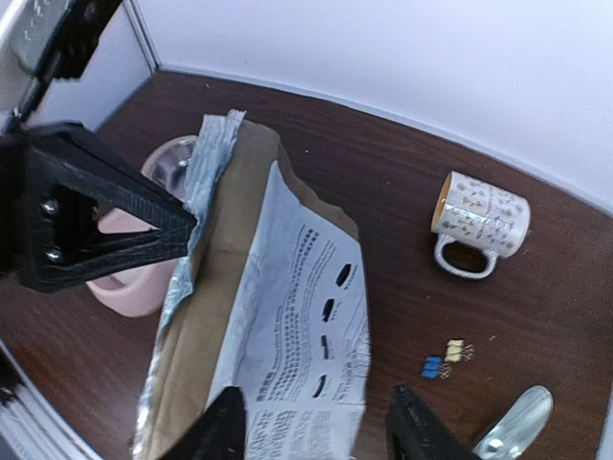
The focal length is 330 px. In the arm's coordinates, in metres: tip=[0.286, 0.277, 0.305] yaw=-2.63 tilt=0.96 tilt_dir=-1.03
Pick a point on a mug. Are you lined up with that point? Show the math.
Mug: pixel (482, 216)
Going straight down, the gripper lands at: (325, 404)
Gap right in the image ~ 0.200 m
Gap up in the image ~ 0.199 m
Image right, in the arm's axes = (cos(yaw), sin(yaw)) = (cos(-2.63), sin(-2.63)) = (-0.872, -0.490)
Image up, in the arm's axes = (-sin(yaw), cos(yaw)) = (0.490, -0.872)
Move = gap right * image right + gap up * image up = 0.200 * (-0.872, -0.490) + 0.199 * (0.490, -0.872) = (-0.077, -0.272) m
Goal = tip + move = (0.286, 0.277) + (-0.077, -0.272) = (0.209, 0.005) m
Distance to move = sqrt((-0.077)**2 + (-0.272)**2) = 0.283 m
Lined up (within 0.02 m)? 0.283 >= 0.02, so no
